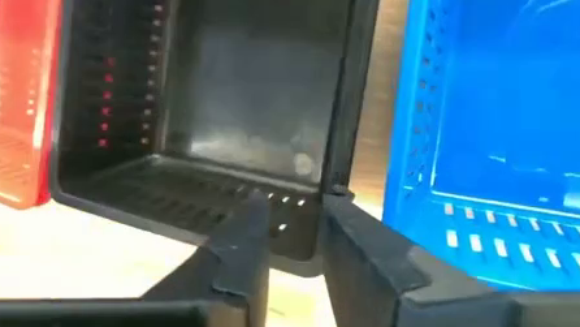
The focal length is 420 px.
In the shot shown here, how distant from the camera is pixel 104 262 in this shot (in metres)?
0.42

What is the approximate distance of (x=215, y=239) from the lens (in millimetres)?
77

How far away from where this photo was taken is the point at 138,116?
20.2 centimetres

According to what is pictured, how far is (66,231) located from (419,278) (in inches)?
17.53

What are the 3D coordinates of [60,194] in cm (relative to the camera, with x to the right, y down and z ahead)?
(-9.3, 1.3, 16.4)

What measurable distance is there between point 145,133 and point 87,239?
269 mm

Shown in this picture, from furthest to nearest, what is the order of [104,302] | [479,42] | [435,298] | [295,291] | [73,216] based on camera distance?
1. [73,216]
2. [295,291]
3. [479,42]
4. [435,298]
5. [104,302]

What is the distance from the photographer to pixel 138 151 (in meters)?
0.20

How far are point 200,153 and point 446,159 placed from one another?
11.4 cm

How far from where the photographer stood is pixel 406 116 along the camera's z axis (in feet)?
0.40

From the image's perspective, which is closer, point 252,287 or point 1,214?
point 252,287

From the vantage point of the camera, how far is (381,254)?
2.91 inches

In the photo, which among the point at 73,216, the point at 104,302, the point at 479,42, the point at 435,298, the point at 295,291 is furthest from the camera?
the point at 73,216

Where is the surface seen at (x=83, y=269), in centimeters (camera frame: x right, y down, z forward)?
(-21.5, 11.0, 42.7)

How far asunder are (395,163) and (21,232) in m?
0.47

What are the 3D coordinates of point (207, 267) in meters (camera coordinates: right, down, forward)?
(-0.013, 0.016, 0.066)

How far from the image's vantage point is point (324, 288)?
360 mm

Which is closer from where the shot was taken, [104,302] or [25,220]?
[104,302]

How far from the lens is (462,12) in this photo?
0.18m

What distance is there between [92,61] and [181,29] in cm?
5.3

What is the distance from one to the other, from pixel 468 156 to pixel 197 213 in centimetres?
11.5

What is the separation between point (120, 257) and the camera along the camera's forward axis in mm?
413

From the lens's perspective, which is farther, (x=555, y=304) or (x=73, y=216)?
(x=73, y=216)
